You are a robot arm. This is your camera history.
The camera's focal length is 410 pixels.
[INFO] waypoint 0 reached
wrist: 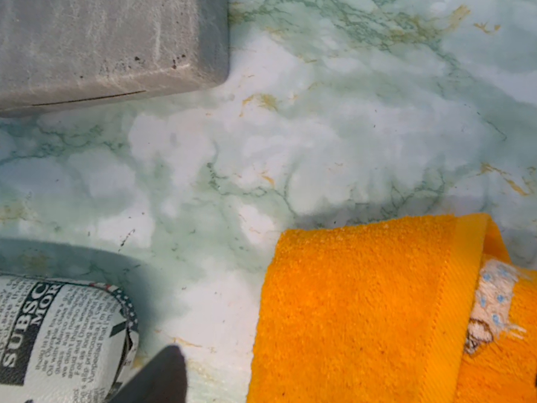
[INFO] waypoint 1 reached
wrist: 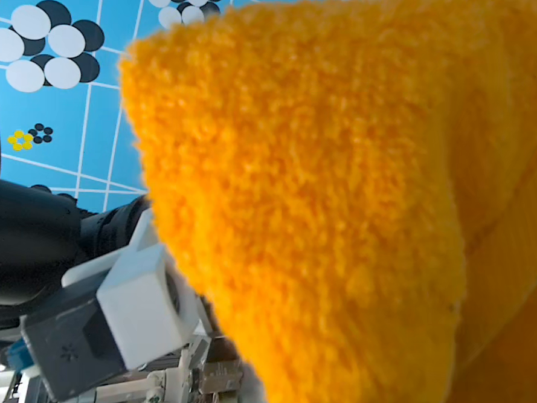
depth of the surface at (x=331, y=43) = 0.056 meters
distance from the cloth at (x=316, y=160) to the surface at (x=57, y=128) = 0.794 meters
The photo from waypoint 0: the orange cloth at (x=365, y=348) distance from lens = 0.176 meters
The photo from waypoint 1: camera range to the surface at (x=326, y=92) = 0.055 meters
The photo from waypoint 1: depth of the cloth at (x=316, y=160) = 0.055 meters
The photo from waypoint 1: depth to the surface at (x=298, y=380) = 0.060 meters
